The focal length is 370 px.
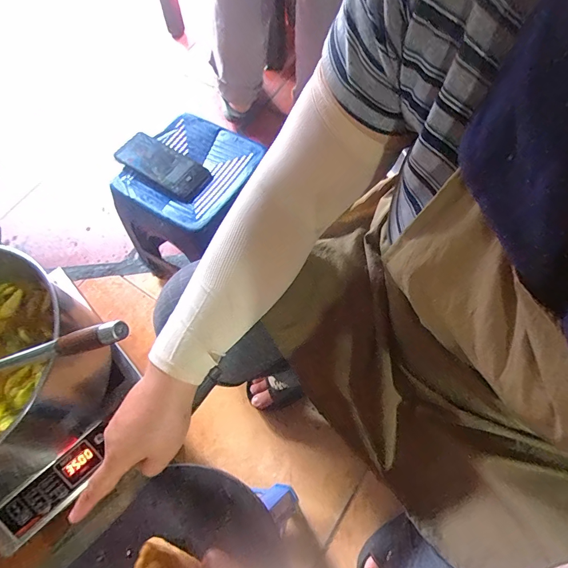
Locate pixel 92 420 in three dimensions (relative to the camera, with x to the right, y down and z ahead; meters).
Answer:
(-0.356, 0.254, 0.690)

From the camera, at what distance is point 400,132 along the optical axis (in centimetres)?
26.1

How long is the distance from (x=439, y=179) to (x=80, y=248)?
0.996 m

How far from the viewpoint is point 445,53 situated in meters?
0.194

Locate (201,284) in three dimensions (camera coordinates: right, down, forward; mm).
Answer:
(-79, 0, 357)

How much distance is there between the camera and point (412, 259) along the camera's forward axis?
25.7cm

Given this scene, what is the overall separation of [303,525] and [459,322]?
1.983 ft

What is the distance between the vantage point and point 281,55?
113.0cm

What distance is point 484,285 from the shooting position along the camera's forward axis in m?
0.223

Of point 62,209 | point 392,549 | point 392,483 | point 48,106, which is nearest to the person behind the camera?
point 392,483

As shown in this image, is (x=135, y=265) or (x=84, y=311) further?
(x=135, y=265)

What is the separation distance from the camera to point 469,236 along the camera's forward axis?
0.721ft

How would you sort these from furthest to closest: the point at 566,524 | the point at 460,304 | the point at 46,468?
the point at 46,468 → the point at 566,524 → the point at 460,304

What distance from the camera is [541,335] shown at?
0.193 metres

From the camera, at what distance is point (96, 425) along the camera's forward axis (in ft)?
2.279

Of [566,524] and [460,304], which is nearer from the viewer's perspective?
[460,304]

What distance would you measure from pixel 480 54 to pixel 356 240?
0.262 m

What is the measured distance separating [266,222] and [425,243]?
148mm

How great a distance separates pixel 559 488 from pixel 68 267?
1035 millimetres

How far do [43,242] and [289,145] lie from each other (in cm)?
97.5

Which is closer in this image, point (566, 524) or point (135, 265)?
point (566, 524)

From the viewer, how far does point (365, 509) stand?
68.5cm

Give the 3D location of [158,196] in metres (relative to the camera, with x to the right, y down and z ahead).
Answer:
(-0.219, -0.153, 0.647)
